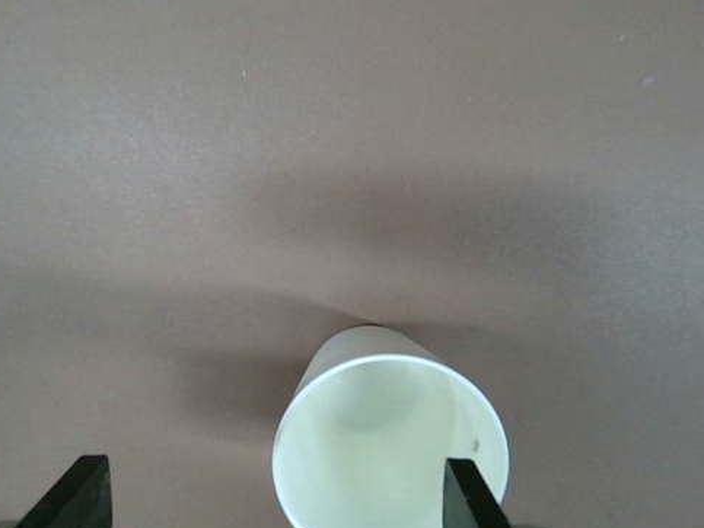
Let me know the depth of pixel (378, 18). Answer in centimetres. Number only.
24.6
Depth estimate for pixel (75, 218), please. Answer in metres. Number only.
0.247
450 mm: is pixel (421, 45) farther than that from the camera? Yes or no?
no
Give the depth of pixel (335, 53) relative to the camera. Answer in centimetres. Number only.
24.7
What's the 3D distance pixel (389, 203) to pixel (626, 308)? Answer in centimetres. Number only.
12.1
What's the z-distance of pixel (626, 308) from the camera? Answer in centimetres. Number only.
27.0
